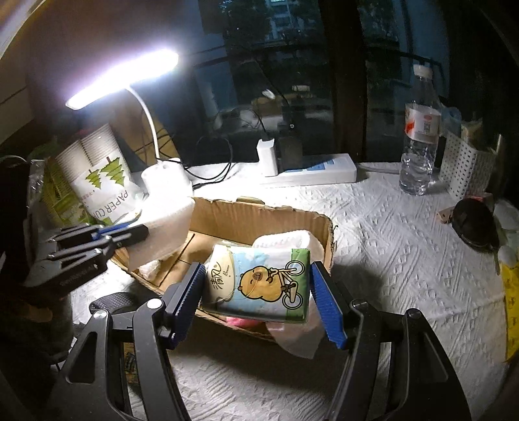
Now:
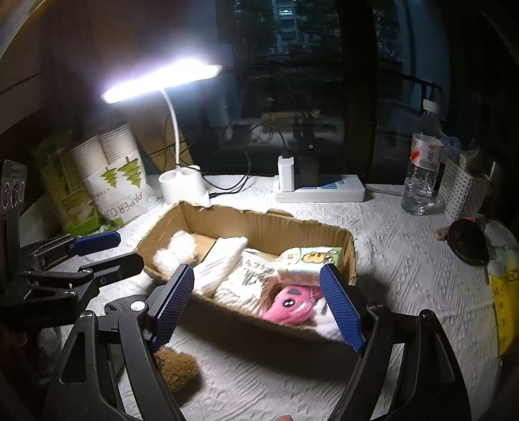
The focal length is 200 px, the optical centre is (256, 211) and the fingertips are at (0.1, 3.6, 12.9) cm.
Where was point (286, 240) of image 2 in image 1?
[261, 229]
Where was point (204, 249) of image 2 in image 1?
[182, 244]
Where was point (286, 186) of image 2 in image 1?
[268, 171]
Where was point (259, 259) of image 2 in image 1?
[231, 252]
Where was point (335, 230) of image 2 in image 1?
[312, 216]
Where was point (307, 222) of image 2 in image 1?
[280, 209]
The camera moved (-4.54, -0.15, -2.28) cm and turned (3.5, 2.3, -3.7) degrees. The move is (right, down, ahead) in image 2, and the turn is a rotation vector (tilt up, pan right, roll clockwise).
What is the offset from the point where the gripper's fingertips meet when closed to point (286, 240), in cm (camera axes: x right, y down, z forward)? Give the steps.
In image 1: (261, 229)
Lens distortion: small
With the camera's turn undone = (261, 229) rotated by (-3.5, -2.3, 3.7) degrees = (251, 241)
Disparity in x = 251 − 286 = -35 px
Pixels from centre = 251 − 256 = -5 px
Depth = (focal length × move right − pixels from centre × move ahead) ÷ disparity = (200 × (-4.54) − (-5) × (-2.28)) ÷ (-35) = (-908 − 11.4) ÷ (-35) = -919.4 ÷ (-35) = 26.3 cm
Right of the camera = (x − centre x) × depth ÷ focal length = (286 − 256) × 26.3 ÷ 200 = 3.9 cm
Down from the camera = (y − centre y) × depth ÷ focal length = (240 − 211) × 26.3 ÷ 200 = 3.8 cm
From the fingertips = (right, down, depth) − fingertips = (3.9, 3.8, 26.3) − (0.1, 3.6, 12.9) = (3.8, 0.2, 13.4) cm
Would the fingertips close on that exact spot? no
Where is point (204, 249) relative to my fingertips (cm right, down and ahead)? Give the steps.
In image 1: (182, 244)
Lens distortion: too large to triangulate
Depth by eye ≈ 30.3 cm
Right of the camera ≈ -8.2 cm
Down from the camera ≈ 6.0 cm
From the fingertips = (right, down, depth) − fingertips = (-8.2, 6.0, 30.3) − (0.1, 3.6, 12.9) = (-8.3, 2.4, 17.4) cm
Would the fingertips close on that exact spot? no
